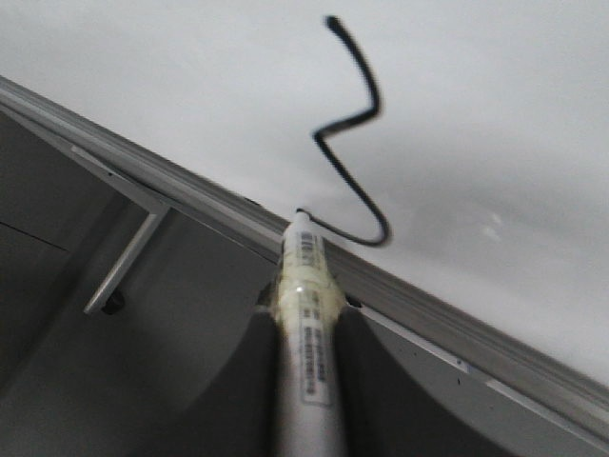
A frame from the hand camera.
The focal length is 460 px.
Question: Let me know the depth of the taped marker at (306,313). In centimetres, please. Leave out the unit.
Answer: 11.1

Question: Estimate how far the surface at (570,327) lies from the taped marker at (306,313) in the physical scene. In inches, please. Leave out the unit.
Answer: 3.5

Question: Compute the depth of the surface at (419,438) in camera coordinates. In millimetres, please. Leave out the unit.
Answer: 64

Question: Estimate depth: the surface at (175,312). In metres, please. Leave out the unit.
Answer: 1.105

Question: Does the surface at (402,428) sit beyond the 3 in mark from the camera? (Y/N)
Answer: N.

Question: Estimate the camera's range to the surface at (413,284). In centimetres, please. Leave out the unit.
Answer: 17.3

